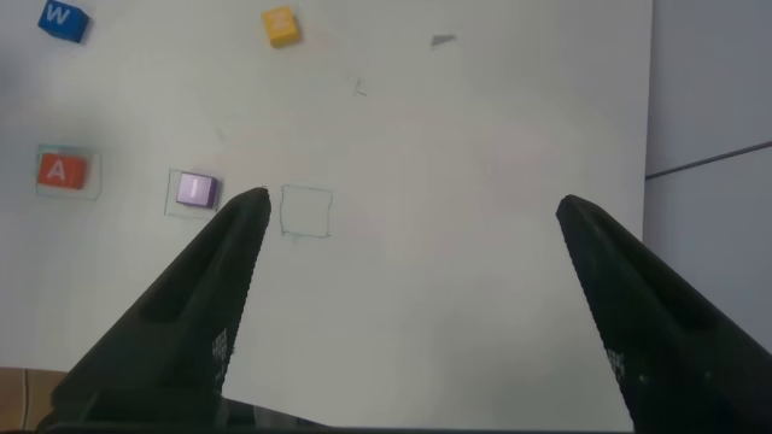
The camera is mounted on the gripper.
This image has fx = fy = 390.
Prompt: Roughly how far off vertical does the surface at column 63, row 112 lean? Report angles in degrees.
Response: 90 degrees

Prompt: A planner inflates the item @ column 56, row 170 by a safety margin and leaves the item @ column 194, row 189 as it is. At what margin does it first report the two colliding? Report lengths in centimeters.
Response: 9.0 cm

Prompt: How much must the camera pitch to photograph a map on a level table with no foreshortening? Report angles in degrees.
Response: 8 degrees

